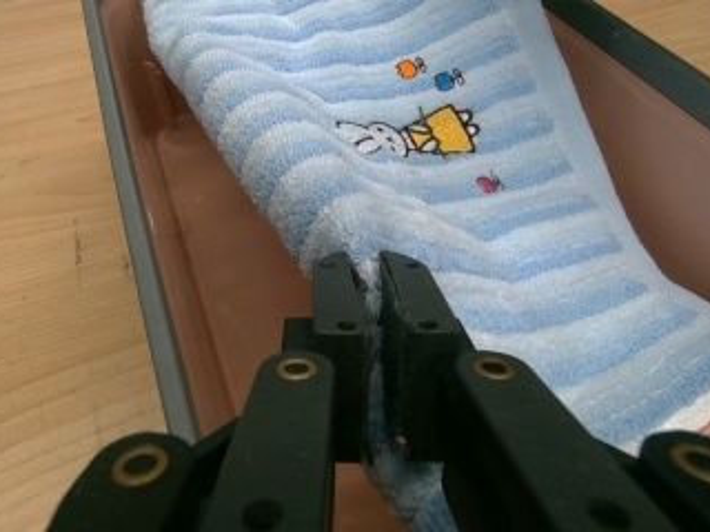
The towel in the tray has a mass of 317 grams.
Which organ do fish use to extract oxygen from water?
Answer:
Their gills
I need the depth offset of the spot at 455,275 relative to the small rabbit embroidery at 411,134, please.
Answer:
Approximately -0.033 meters.
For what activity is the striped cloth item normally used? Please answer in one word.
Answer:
Drying
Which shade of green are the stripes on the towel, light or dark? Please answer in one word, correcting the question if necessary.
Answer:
Blue
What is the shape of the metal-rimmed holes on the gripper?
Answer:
The metal-rimmed holes are round.
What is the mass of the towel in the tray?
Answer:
317 grams
